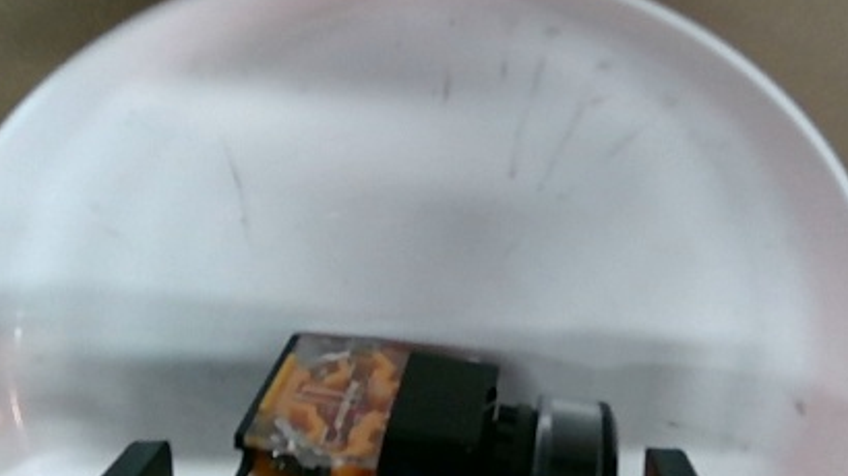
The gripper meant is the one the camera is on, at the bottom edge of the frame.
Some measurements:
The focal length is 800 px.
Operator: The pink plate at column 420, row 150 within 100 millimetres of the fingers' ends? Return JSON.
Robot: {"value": true}
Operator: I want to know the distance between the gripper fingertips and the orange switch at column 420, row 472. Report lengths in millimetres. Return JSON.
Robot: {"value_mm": 27}
